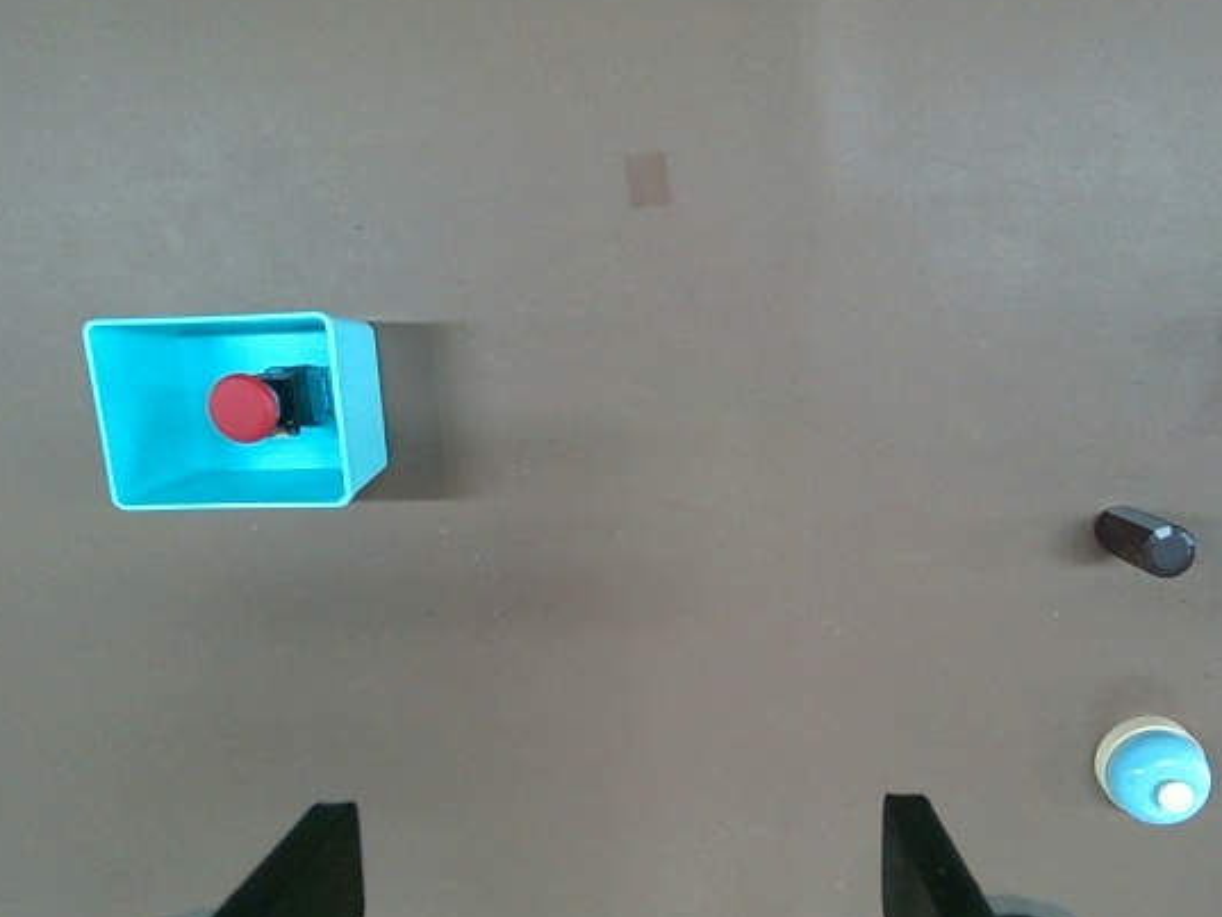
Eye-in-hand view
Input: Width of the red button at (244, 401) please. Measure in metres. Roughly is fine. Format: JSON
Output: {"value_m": 0.04}
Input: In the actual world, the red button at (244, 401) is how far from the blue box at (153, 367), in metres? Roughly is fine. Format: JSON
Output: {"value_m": 0.10}
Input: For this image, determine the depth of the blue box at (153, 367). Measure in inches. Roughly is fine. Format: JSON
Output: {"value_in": 21}
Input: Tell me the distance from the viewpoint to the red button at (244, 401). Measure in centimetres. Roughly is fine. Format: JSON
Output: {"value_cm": 48}
